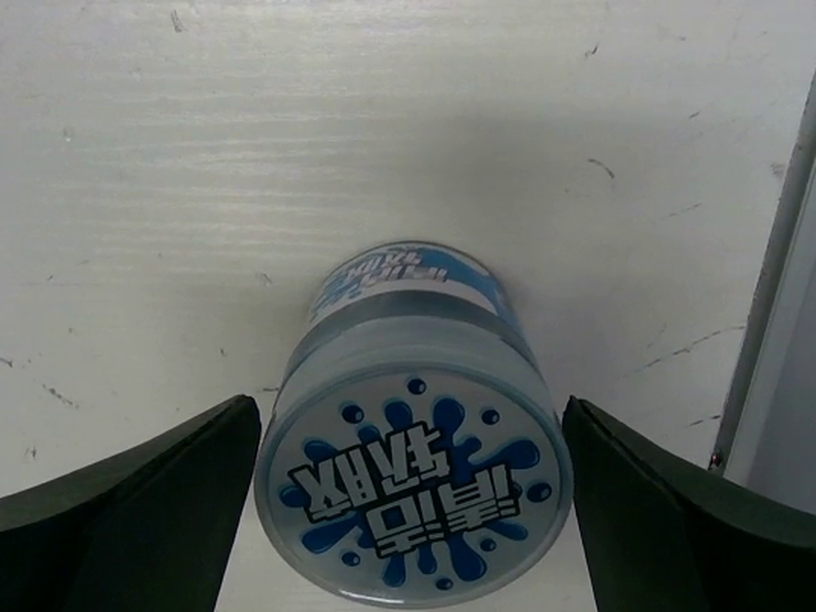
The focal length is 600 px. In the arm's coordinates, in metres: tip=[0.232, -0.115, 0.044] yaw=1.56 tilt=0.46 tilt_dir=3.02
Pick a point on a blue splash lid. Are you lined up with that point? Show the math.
Blue splash lid: at (412, 497)
Going straight down, the gripper lands at: (409, 412)
Offset right in the picture ≈ 0.000 m
Offset up in the picture ≈ -0.001 m
Picture right, in the arm's axes = (cos(yaw), sin(yaw)) = (cos(1.56), sin(1.56)) = (0.011, 1.000)
Picture up, in the arm's axes = (-sin(yaw), cos(yaw)) = (-1.000, 0.011)
Move = offset right · picture right + offset up · picture up = 0.000 · (0.011, 1.000) + (-0.001) · (-1.000, 0.011) = (0.001, 0.000) m
Target = tip + move = (0.232, -0.115) + (0.001, 0.000) = (0.233, -0.115) m
Distance to move = √(0.001² + 0.000²) = 0.001 m
Lined up (within 0.02 m)? 0.001 < 0.02, so yes
